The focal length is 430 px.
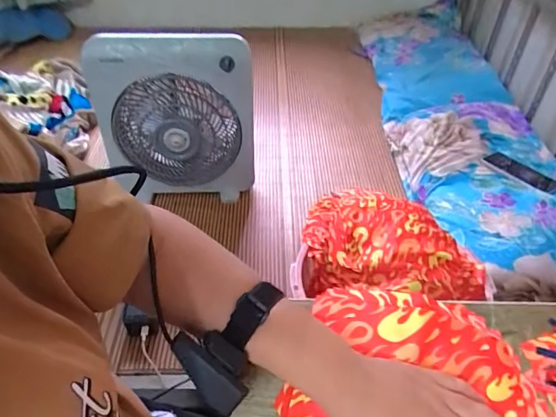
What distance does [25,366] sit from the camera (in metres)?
0.204

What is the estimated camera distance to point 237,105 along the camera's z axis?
891 millimetres

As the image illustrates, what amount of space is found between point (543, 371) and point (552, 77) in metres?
1.034

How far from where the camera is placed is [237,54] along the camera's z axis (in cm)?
80.3

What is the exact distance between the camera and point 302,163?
3.828 feet

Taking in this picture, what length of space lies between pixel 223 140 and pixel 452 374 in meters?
0.711

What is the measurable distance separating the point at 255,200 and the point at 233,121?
200mm

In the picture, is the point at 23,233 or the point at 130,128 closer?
the point at 23,233

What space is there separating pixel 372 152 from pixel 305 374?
0.916m

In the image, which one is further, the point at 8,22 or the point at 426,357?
the point at 8,22

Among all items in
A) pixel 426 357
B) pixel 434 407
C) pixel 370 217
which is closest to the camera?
pixel 434 407

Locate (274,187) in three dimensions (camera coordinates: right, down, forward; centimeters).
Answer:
(-0.8, -5.4, 111.0)

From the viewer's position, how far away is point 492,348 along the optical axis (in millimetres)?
389

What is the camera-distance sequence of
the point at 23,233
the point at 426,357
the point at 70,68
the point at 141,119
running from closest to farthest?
the point at 23,233
the point at 426,357
the point at 141,119
the point at 70,68

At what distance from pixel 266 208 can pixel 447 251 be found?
19.40 inches

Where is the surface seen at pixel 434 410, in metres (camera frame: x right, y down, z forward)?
(0.118, 0.152, 0.324)

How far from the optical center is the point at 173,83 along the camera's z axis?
84.0cm

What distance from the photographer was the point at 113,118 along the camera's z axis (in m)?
0.911

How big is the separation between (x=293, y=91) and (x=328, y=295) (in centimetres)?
96.2

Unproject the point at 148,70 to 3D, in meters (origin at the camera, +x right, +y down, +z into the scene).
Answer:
(-0.249, -0.265, 0.829)

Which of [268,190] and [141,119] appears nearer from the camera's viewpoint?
[141,119]

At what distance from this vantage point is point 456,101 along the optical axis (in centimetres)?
125.5

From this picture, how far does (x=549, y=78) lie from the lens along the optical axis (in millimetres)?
1158
